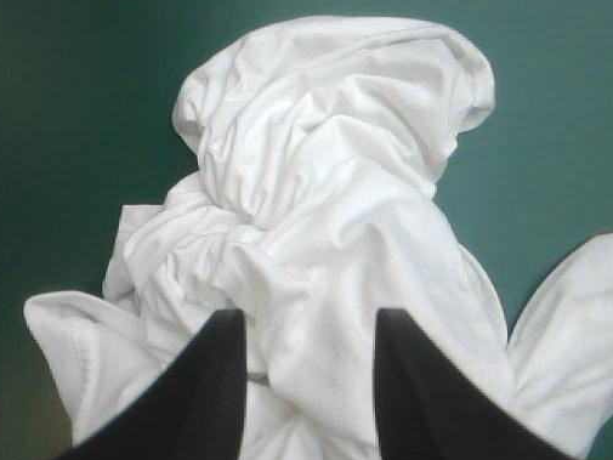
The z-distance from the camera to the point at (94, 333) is 301 millimetres.
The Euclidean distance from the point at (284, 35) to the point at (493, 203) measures 149 millimetres.
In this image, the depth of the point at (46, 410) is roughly 333 millimetres.
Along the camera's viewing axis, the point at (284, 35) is 333 millimetres out.
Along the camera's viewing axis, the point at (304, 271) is 268 millimetres out.
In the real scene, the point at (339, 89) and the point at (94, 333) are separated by 179 millimetres, point to point.
